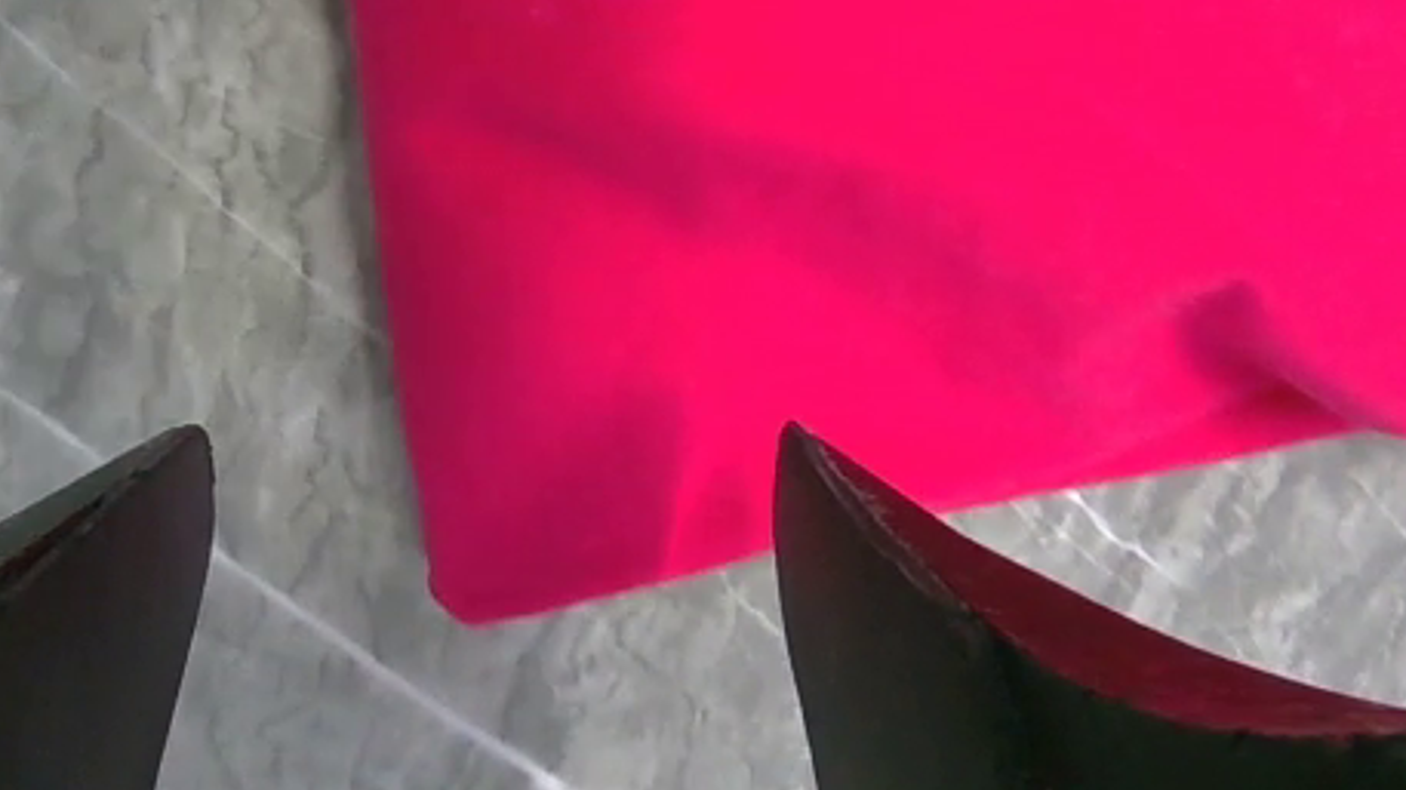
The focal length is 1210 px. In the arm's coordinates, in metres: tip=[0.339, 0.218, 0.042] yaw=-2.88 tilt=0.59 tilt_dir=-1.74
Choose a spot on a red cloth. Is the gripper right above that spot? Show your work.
Red cloth: pixel (924, 1)
Where the gripper would land: (446, 383)
Error right in the picture ≈ 0.069 m
Error up in the picture ≈ 0.051 m
Picture right, in the arm's axes = (cos(yaw), sin(yaw)) = (cos(-2.88), sin(-2.88)) = (-0.966, -0.259)
Picture up, in the arm's axes = (-sin(yaw), cos(yaw)) = (0.259, -0.966)
Move = error right · picture right + error up · picture up = 0.069 · (-0.966, -0.259) + 0.051 · (0.259, -0.966) = (-0.053, -0.067) m
New position = tip + move = (0.339, 0.218) + (-0.053, -0.067) = (0.286, 0.151) m
Distance to move = √((-0.053)² + (-0.067)²) = 0.085 m
Lined up (within 0.02 m)? 0.085 ≥ 0.02, so no
